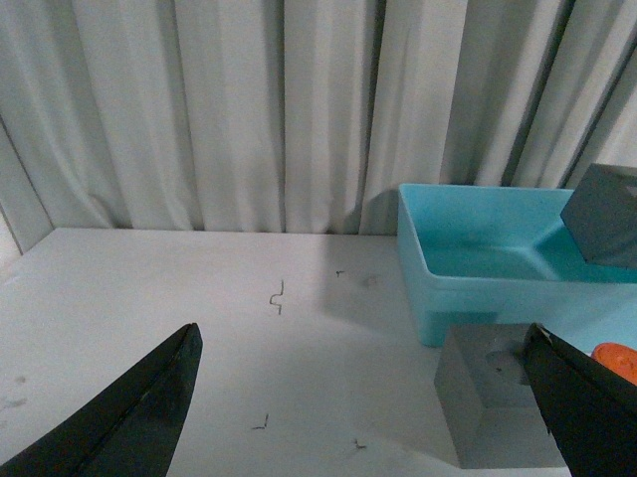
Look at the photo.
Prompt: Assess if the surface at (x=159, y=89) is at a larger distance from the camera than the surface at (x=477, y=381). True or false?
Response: True

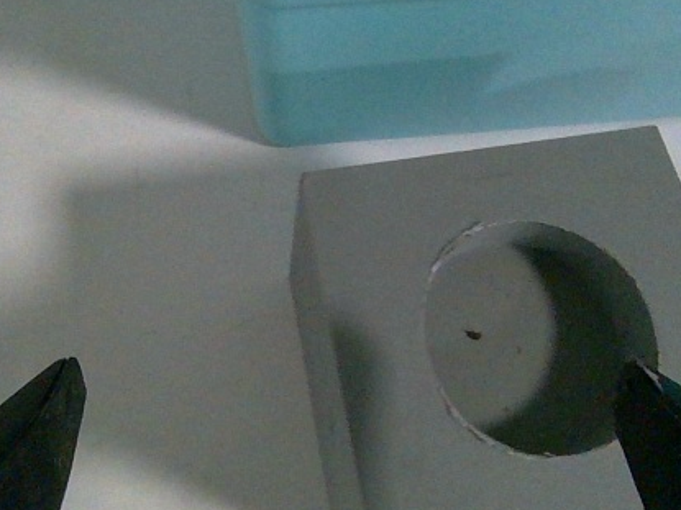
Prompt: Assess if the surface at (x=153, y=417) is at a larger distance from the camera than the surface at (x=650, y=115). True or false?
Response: False

